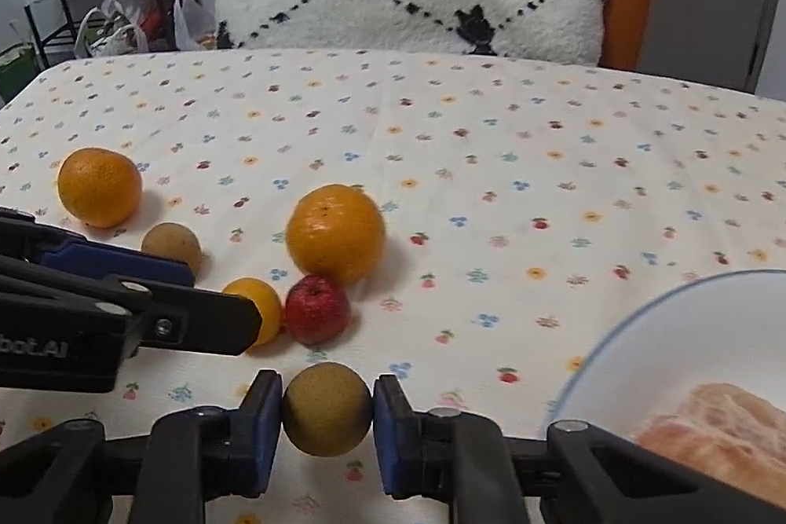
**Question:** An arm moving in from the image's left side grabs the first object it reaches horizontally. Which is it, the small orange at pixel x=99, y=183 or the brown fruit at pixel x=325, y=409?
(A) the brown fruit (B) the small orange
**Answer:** (B) the small orange

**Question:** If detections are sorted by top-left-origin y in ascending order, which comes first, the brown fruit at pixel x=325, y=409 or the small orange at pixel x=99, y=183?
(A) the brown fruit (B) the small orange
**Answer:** (B) the small orange

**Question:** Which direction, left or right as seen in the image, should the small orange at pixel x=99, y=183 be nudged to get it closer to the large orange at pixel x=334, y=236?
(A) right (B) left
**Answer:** (A) right

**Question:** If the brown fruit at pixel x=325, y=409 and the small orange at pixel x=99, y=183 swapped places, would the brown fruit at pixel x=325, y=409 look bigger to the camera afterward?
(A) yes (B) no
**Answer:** (B) no

